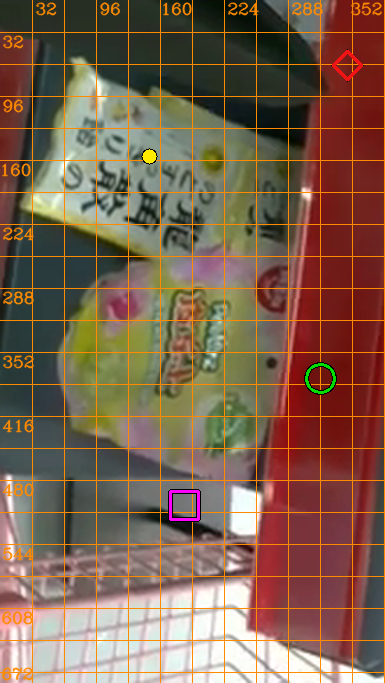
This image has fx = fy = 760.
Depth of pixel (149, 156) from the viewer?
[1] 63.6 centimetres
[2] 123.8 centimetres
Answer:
1
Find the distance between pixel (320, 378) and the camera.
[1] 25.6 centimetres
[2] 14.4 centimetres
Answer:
1
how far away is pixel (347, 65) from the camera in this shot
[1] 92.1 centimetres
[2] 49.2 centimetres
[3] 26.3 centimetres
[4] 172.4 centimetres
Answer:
3
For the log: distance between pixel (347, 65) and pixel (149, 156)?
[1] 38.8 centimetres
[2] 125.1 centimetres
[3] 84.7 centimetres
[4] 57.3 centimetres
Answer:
1
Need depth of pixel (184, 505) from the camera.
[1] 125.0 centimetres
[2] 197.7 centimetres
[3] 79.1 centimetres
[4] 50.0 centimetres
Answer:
1
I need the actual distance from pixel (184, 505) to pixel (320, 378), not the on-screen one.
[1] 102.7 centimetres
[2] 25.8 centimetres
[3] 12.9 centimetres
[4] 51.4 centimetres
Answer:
1
